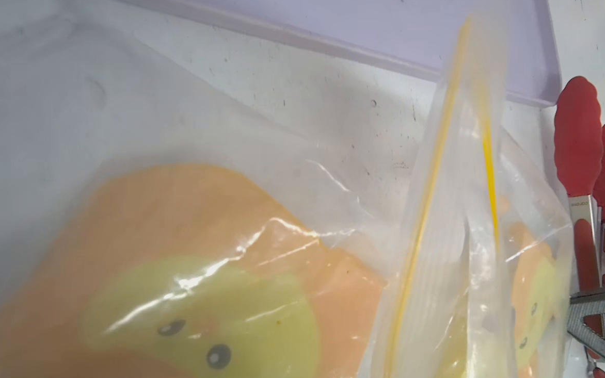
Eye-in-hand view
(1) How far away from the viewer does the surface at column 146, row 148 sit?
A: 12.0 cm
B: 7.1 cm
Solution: A
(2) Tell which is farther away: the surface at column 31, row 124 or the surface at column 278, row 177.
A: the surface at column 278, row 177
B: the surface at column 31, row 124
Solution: A
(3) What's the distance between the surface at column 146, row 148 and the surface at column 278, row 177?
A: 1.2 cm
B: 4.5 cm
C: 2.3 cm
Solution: B
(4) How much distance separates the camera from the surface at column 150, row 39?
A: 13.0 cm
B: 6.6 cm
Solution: A
